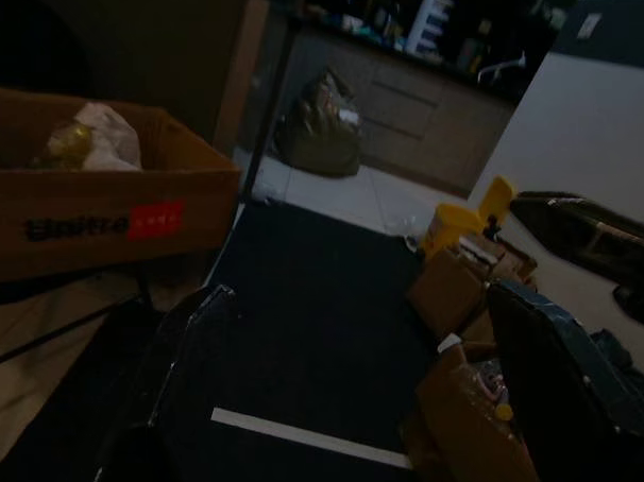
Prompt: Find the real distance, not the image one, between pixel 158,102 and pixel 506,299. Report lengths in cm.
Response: About 107.2 cm.

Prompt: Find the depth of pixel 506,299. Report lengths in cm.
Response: I'd say 9.9 cm.

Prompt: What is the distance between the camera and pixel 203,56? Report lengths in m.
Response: 0.978 m, roughly.

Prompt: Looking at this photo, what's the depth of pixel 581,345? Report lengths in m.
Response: Depth: 0.076 m.

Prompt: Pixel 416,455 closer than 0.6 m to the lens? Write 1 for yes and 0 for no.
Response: 0

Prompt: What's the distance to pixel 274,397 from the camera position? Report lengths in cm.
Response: 101.4 cm, roughly.

